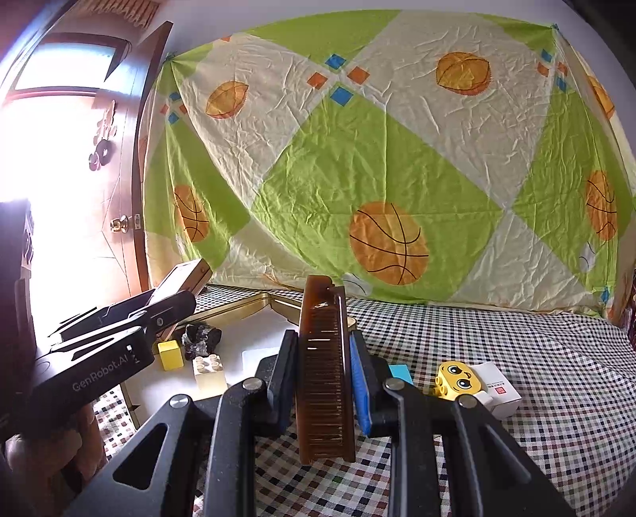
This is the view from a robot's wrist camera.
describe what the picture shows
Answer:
A black gripper holds an item over a checkered cloth with a tray and some small objects on it, with a patterned sheet hanging behind and an open door on the left.
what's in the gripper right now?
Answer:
a brown comb
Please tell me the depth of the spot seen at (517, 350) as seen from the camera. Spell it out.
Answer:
Two hundred seventy-seven millimetres
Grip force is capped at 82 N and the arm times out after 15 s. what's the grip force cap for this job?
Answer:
The grip force cap is 82 N.
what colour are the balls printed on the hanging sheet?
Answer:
orange
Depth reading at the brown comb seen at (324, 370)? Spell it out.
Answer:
One hundred three millimetres
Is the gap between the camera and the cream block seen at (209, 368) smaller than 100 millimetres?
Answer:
No
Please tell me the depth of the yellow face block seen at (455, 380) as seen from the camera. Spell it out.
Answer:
Two hundred seven millimetres
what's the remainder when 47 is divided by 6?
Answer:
The remainder is 5.
